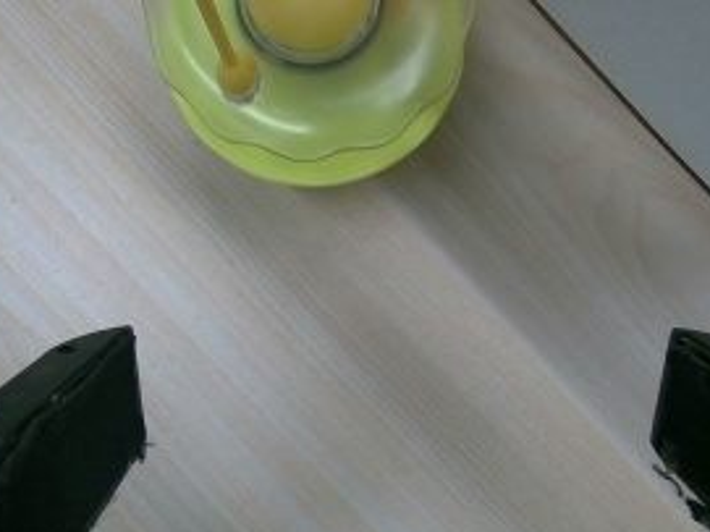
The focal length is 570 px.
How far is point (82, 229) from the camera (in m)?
0.196
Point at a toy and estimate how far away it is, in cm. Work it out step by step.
Location: (318, 90)
Edge pixels: (171, 93), (454, 93)
Size in the image = 454 - 171 = 283 px
Physical size ~ 7.4 cm
Depth = focal length * physical size / size in the image = 570 * 7.4 / 283 = 14.9 cm
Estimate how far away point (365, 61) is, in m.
0.143
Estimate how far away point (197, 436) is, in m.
0.197
